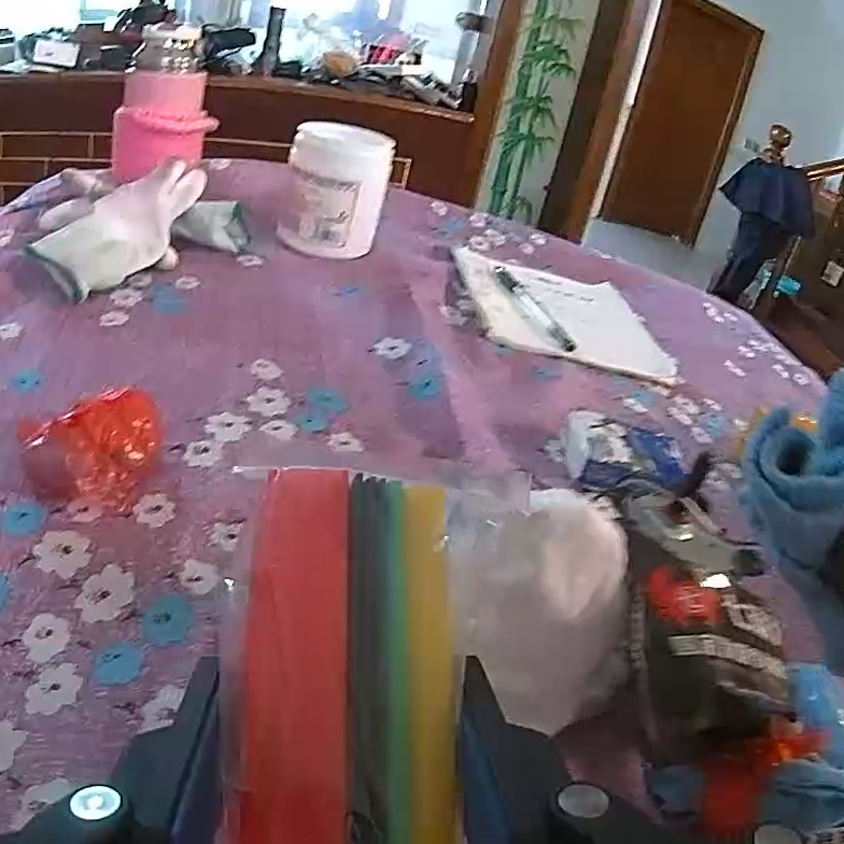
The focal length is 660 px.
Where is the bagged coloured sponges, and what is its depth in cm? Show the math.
Location: (341, 637)
Endpoints: (229, 673), (457, 676)
Size in the image = √((457 − 229)² + (676 − 673)²) = 228 px
Actual size ≈ 4.1 cm
Distance from the camera = focal length × actual size ÷ size in the image = 660 × 4.1 ÷ 228 = 11.9 cm
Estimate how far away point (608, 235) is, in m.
4.088
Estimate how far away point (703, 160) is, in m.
4.076
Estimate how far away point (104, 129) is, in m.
1.012
